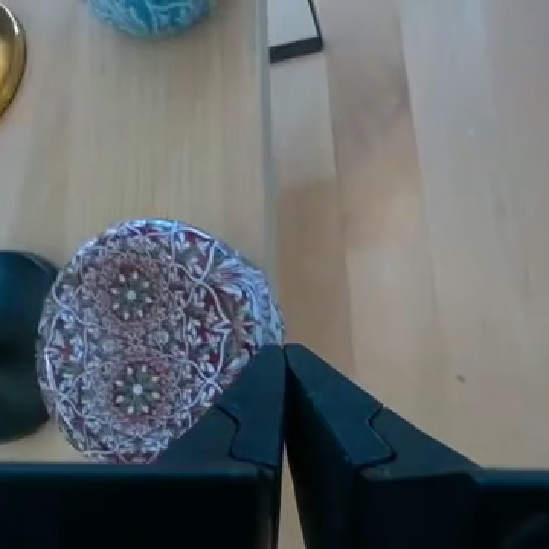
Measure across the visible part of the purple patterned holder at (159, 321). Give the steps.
Real size ≈ 6.4 cm
Opposite edges: (51, 416), (230, 249)
Size in pixels = √((230 − 51)² + (416 − 249)²) = 245 px
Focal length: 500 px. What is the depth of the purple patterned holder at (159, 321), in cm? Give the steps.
Distance = focal length × real size ÷ size in pixels = 500 × 6.4 ÷ 245 = 13.1 cm
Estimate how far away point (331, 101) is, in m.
0.32
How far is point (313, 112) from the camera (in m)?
0.32
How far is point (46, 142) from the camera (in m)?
0.19
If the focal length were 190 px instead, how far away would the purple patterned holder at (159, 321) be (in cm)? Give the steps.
Distance = focal length × real size ÷ size in pixels = 190 × 6.4 ÷ 245 = 5.0 cm
